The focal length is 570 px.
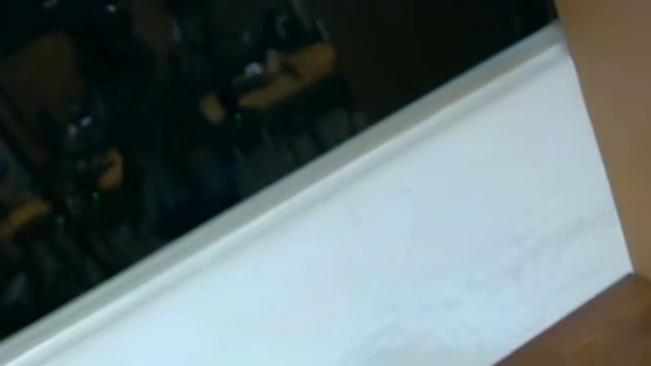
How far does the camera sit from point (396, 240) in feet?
2.231

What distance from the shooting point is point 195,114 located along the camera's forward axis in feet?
5.285

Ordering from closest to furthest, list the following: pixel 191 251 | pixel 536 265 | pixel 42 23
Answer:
pixel 191 251 < pixel 536 265 < pixel 42 23

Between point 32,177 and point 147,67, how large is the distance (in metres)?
0.432

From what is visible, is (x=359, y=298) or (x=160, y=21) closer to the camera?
(x=359, y=298)

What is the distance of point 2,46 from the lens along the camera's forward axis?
4.787ft

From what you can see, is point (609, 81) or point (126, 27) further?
point (126, 27)

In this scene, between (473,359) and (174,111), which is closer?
(473,359)

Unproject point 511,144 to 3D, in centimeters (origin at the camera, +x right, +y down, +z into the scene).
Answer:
(23.1, -4.7, 70.2)

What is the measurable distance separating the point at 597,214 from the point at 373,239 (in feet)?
1.110

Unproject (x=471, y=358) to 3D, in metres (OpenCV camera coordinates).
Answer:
(0.201, 0.240, 0.761)

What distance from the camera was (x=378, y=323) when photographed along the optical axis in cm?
69.9

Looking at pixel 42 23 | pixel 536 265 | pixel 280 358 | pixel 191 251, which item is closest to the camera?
pixel 191 251

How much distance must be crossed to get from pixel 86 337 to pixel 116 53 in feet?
3.620

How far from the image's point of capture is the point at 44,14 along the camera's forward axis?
57.65 inches

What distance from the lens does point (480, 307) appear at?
2.449 feet

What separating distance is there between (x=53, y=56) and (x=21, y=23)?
4.05 inches

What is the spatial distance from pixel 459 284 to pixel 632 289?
0.899ft

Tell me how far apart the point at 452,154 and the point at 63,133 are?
1.214m

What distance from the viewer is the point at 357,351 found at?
698 mm

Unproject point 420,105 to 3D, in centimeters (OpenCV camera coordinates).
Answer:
(11.4, -9.1, 68.3)

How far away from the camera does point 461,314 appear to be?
739mm

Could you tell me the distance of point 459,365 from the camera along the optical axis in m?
0.757
